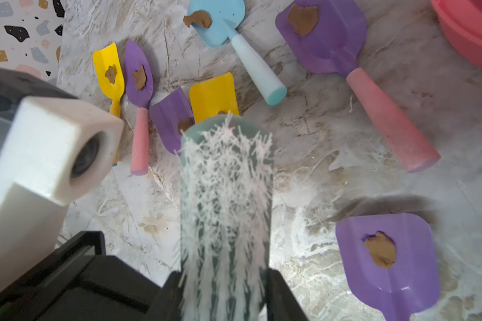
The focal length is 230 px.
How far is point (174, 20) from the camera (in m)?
0.366
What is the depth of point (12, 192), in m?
0.074
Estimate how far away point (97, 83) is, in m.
0.460
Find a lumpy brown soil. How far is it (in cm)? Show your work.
Pixel: (380, 249)
Edge pixels: (372, 257), (394, 243)
Size in pixels = sqrt((394 - 372)**2 + (257 - 243)**2) = 26 px
Real size ~ 2.2 cm
Depth = focal length * real size / size in pixels = 230 * 2.2 / 26 = 19.5 cm
